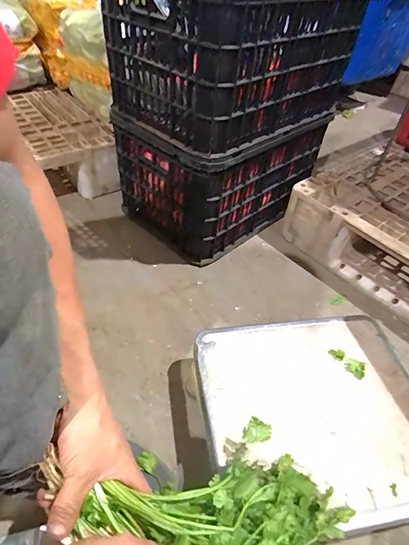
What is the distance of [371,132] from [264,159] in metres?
1.051

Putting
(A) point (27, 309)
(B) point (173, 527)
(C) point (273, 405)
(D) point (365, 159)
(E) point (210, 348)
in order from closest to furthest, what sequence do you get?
(A) point (27, 309)
(B) point (173, 527)
(C) point (273, 405)
(E) point (210, 348)
(D) point (365, 159)

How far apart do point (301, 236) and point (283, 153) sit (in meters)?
0.212

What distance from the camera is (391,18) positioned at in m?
1.254

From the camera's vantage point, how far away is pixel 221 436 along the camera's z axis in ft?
1.520

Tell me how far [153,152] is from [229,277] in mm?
320

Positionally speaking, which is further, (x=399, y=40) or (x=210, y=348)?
(x=399, y=40)

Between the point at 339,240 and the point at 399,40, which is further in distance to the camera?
the point at 399,40

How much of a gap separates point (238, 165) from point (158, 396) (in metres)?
0.464

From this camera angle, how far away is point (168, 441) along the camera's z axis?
53.4cm

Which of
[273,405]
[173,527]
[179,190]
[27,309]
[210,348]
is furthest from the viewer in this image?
[179,190]

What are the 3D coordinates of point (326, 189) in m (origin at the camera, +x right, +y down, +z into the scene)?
(0.295, -0.203, 0.837)

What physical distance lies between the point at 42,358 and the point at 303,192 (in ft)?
2.347

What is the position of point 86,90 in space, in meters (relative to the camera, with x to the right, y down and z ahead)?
(-0.329, -0.508, 0.961)

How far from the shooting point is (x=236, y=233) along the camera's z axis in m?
0.863

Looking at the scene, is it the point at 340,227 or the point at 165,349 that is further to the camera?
the point at 340,227

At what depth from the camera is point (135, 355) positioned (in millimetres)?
635

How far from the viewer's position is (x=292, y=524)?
0.367m

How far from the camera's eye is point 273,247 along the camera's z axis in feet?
2.959

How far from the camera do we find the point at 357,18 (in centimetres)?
72.3

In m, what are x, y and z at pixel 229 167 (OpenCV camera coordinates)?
(0.048, -0.205, 0.674)

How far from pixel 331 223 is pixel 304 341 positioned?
1.107ft

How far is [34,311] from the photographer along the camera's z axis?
21.9 centimetres
